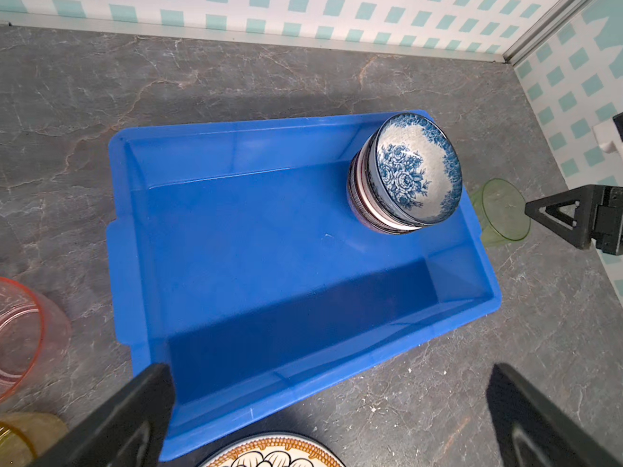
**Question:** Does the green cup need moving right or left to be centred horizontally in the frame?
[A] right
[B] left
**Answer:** [B]

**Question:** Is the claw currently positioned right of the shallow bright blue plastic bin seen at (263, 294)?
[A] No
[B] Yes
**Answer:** [B]

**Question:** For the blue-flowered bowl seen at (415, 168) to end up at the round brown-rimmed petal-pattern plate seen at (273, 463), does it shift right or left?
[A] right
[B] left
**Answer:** [B]

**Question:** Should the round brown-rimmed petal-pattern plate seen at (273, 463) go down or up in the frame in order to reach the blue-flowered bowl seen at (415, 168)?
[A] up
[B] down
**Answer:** [A]

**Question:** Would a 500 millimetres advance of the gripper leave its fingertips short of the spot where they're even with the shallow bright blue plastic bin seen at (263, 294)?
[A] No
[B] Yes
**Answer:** [A]

